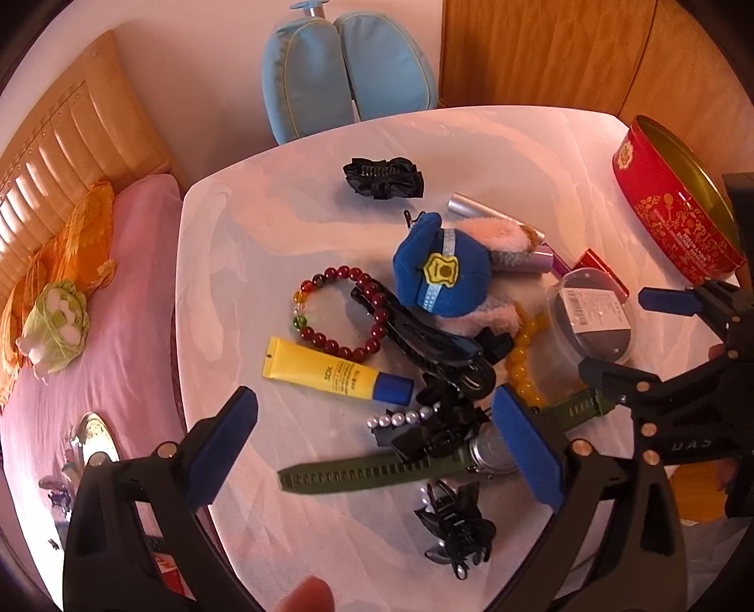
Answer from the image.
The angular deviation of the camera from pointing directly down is 24 degrees.
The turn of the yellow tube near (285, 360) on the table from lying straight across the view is 11 degrees.
